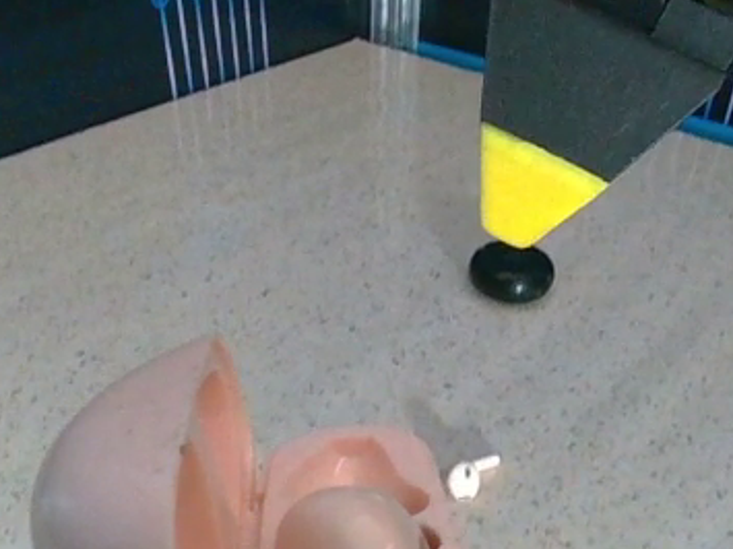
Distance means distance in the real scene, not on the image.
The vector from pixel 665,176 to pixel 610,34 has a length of 444 mm.
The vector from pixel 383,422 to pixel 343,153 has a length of 300 mm.
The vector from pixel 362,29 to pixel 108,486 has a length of 871 mm.
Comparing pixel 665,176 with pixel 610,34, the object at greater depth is pixel 665,176.
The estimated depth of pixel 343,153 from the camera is 633 mm.
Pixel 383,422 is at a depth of 382 mm.
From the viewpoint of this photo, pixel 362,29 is 886 mm away.
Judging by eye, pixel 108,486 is 61 mm from the camera.
